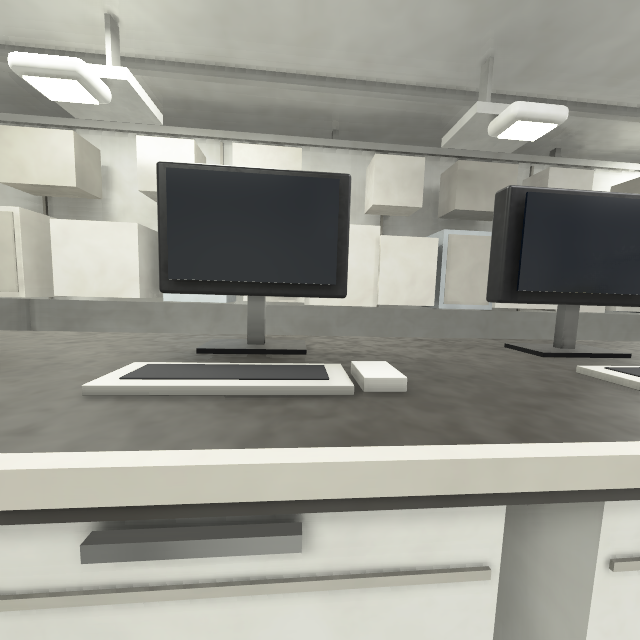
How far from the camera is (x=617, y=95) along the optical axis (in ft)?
9.670

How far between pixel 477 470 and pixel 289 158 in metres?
3.218

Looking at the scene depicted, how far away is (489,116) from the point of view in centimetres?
217.0

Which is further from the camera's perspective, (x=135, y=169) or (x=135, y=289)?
(x=135, y=169)

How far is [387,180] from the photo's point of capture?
3011mm

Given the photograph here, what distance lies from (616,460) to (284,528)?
15.56 inches

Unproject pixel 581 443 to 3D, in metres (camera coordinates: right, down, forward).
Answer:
(0.313, 0.148, 0.336)

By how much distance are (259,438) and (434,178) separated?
4151 millimetres

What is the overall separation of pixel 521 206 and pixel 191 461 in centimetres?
105.7

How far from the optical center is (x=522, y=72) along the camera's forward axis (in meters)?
2.686

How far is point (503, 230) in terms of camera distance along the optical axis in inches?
34.16

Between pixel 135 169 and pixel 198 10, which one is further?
pixel 135 169

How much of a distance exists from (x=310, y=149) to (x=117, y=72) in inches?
81.07

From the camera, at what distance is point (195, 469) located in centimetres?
27.3

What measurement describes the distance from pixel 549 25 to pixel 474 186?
123.0cm

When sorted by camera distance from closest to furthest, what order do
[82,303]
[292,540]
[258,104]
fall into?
[292,540] < [258,104] < [82,303]

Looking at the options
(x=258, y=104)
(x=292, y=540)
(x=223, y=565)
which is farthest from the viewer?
(x=258, y=104)

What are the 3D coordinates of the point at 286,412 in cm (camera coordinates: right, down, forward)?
(-4.9, 13.5, 40.9)

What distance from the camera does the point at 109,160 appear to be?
3.290 metres

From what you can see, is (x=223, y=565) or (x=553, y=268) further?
(x=553, y=268)

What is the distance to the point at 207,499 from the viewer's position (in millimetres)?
277

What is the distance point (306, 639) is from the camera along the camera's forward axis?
15.97 inches

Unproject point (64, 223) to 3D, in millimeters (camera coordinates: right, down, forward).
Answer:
(-2404, -908, 2644)
